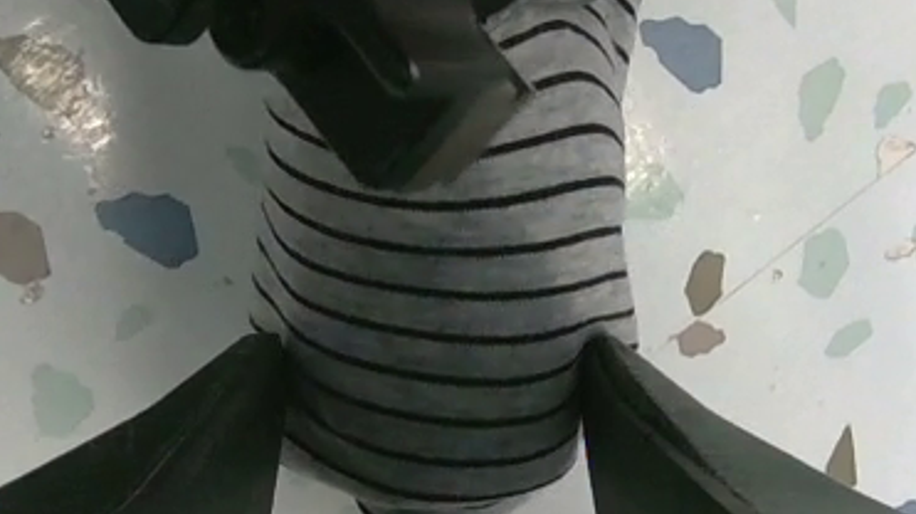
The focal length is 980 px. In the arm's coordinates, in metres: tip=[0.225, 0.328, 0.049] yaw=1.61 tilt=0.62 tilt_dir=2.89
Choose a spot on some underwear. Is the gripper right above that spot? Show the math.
Underwear: at (445, 285)
Where the gripper would land: (427, 354)
Error right in the picture ≈ 0.000 m
Error up in the picture ≈ 0.016 m
Picture right, in the arm's axes = (cos(yaw), sin(yaw)) = (cos(1.61), sin(1.61)) = (-0.039, 0.999)
Picture up, in the arm's axes = (-sin(yaw), cos(yaw)) = (-0.999, -0.039)
Move = error right × picture right + error up × picture up = 0.000 × (-0.039, 0.999) + 0.016 × (-0.999, -0.039) = (-0.016, -0.001) m
Target = tip + move = (0.225, 0.328) + (-0.016, -0.001) = (0.209, 0.327) m
Distance to move = √((-0.016)² + (-0.001)²) = 0.016 m
Lined up (within 0.02 m)? 0.016 < 0.02, so yes
